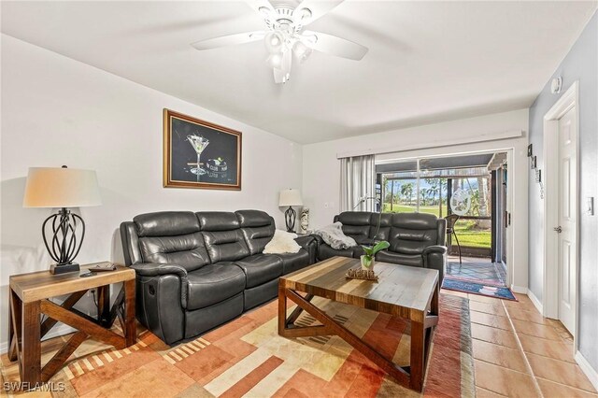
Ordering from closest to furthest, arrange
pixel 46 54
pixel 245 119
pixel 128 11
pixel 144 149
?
pixel 128 11, pixel 46 54, pixel 144 149, pixel 245 119

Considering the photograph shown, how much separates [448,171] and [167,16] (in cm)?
482

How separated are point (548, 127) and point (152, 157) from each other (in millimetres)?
4185

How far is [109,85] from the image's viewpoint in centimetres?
250

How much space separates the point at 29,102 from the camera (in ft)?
6.74

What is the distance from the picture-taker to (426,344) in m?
1.97

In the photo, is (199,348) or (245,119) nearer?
(199,348)

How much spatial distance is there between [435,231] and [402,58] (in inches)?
94.1

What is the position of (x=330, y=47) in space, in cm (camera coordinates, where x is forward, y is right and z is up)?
(164, 20, 97)

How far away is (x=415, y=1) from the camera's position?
5.11ft

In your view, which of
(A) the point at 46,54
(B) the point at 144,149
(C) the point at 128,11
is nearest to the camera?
(C) the point at 128,11

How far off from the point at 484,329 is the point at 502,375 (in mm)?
714

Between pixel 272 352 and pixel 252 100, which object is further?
pixel 252 100

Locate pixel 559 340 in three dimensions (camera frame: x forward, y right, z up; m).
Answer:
(2.15, 2.18, -1.19)

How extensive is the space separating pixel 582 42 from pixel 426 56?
1.02 metres

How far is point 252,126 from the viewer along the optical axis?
4168 mm

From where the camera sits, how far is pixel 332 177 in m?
5.05

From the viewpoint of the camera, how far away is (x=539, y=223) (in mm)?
2844

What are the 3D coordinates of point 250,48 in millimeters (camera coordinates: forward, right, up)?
(2055, -386, 1211)

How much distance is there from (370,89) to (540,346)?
2.75m

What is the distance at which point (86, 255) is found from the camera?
7.68ft

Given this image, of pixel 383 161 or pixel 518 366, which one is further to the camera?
pixel 383 161

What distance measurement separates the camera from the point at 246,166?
4059mm
